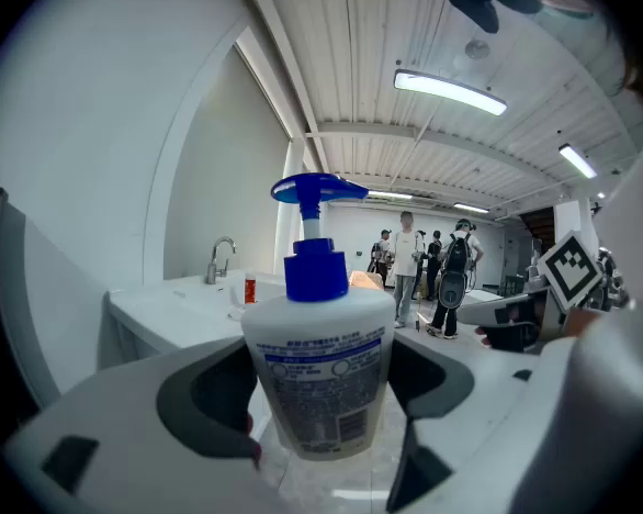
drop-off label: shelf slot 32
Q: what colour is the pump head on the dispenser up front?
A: Blue
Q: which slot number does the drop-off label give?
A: The label gives shelf slot 32.
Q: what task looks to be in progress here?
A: The gripper seems to be picking up or moving a pump bottle near a sink.
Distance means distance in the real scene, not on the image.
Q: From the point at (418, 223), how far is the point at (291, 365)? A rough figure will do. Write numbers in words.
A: Five hundred fifty-one centimetres
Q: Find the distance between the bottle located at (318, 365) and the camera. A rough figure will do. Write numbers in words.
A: Seven centimetres
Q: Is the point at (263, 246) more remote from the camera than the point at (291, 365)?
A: Yes
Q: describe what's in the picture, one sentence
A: A wrist-type camera view shows a white pump bottle with a blue top between two gripper jaws, with a sink and faucet on the left and several people standing in the room behind.
